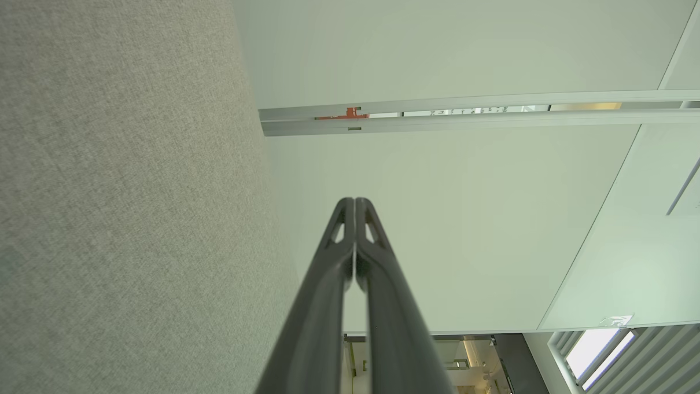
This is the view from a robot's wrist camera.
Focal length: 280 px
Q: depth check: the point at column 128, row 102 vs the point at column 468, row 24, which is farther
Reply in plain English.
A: Of the two, the point at column 128, row 102 and the point at column 468, row 24, the farther is the point at column 468, row 24.
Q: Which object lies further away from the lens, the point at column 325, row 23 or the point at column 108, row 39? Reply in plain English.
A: Between the point at column 108, row 39 and the point at column 325, row 23, the one that lies farther from the camera is the point at column 325, row 23.
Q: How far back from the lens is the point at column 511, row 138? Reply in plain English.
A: Measured from the camera, the point at column 511, row 138 is 29.0 in away.
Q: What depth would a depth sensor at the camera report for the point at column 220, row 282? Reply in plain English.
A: From the lens, the point at column 220, row 282 is about 10.6 in away.
